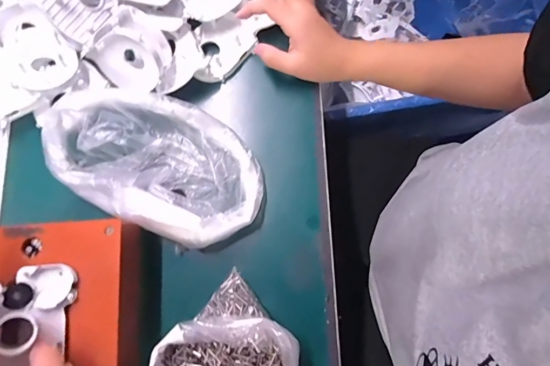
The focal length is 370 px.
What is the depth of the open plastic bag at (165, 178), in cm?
38.7
